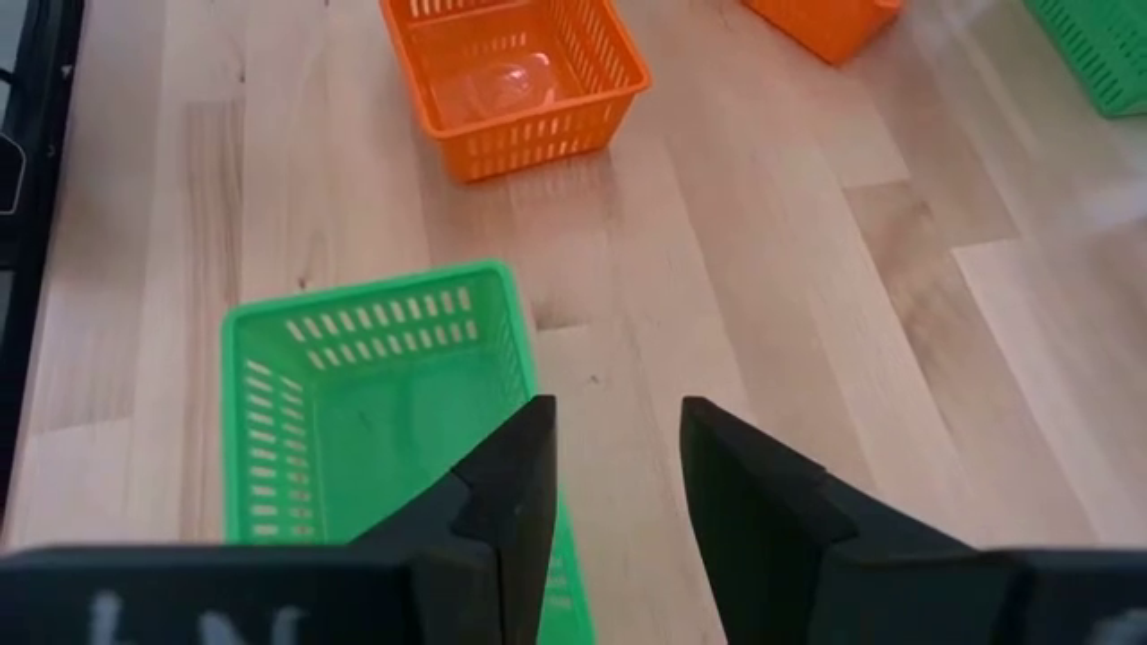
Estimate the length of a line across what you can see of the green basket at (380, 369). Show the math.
Actual span ≈ 11.3 cm
Edge pixels: (224, 436), (535, 380)
Span in the image = √((535 - 224)² + (436 - 380)²) = 316 px
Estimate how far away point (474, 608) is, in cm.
4.7
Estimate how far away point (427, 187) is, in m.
0.319
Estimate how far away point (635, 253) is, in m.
0.309
